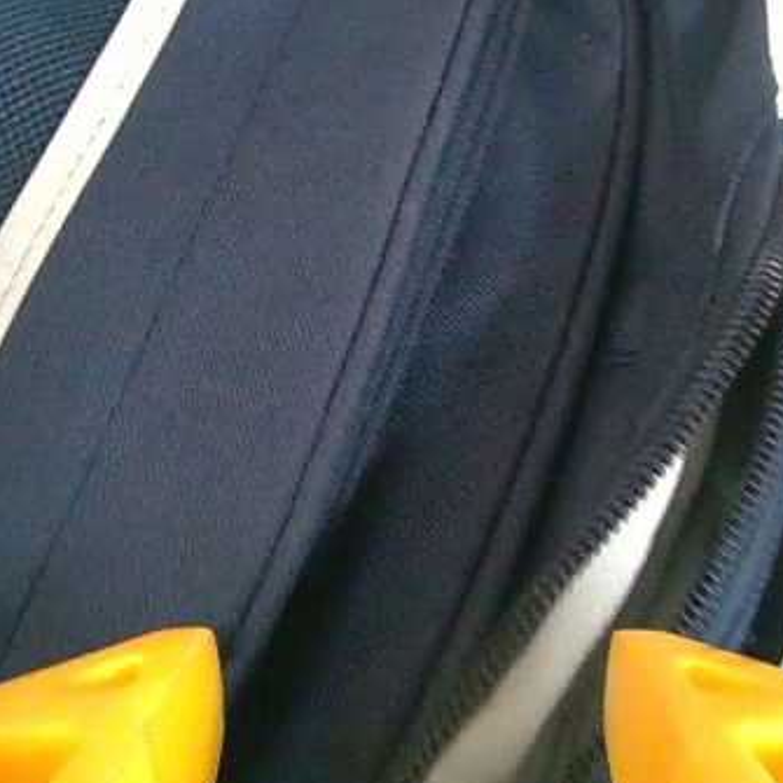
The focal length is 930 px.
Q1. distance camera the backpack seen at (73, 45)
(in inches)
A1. ~6 inches

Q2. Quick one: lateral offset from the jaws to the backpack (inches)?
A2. left: 2 inches

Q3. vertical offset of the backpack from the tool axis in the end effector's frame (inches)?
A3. up: 2 inches

